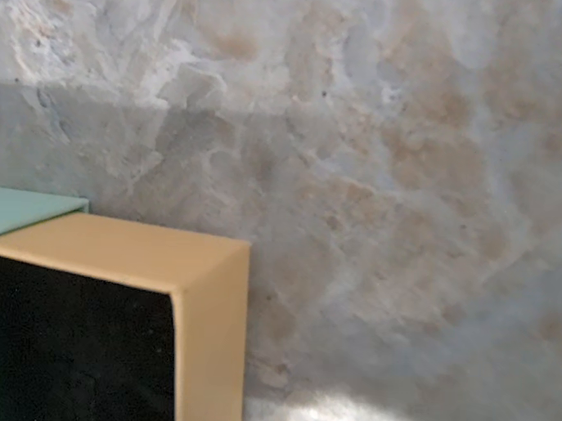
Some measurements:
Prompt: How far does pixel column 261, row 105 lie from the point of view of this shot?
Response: Roughly 4.5 inches.

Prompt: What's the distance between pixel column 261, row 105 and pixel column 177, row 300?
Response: Roughly 1.7 inches.

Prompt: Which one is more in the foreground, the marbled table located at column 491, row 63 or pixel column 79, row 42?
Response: The marbled table located at column 491, row 63.

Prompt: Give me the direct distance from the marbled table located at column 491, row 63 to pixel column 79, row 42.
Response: Roughly 3.4 inches.

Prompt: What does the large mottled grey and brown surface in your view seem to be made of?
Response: Marble or similar stone

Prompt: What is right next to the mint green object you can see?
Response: A tan, box-like object with a black face is next to it.

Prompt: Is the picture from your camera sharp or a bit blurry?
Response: A bit blurry

